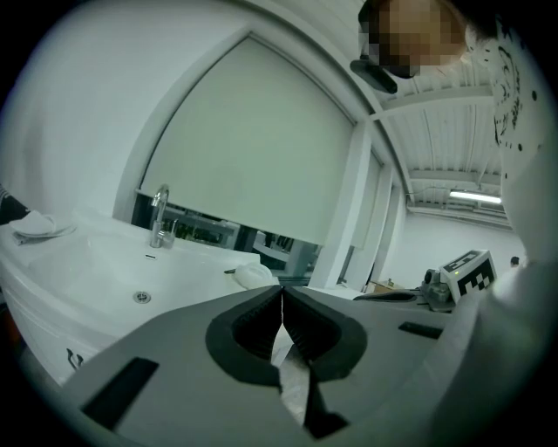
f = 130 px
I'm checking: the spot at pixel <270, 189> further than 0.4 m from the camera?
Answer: yes
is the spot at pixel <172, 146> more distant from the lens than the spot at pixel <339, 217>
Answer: no
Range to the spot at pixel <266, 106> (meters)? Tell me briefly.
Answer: The distance from the camera to the spot at pixel <266, 106> is 0.77 m.
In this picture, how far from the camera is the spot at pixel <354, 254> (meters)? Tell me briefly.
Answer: The range from the camera to the spot at pixel <354, 254> is 1.93 m.
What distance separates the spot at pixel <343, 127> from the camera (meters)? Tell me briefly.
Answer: The z-distance from the camera to the spot at pixel <343, 127> is 1.22 m.
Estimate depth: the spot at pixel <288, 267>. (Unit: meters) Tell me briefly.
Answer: Relative to the camera, the spot at pixel <288, 267> sits at a depth of 1.62 m.
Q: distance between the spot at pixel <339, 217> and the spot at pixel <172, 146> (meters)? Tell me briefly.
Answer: The distance from the spot at pixel <339, 217> to the spot at pixel <172, 146> is 1.43 m.
